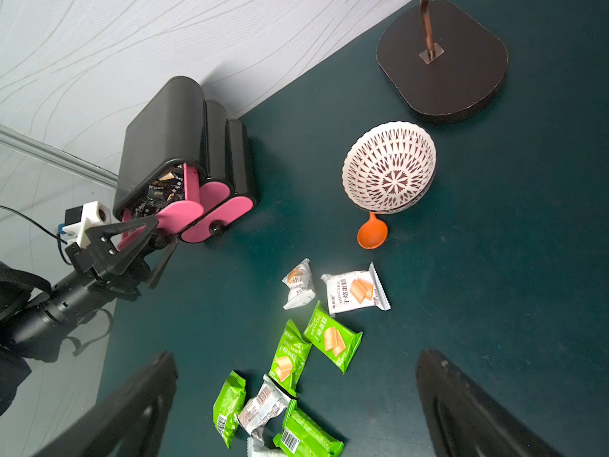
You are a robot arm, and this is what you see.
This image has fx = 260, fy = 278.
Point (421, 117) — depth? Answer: 38.0 cm
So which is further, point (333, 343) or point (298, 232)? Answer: point (298, 232)
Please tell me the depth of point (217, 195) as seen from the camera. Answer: 44.7 cm
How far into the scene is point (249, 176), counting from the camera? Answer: 48.7 cm
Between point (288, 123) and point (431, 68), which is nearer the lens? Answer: point (431, 68)
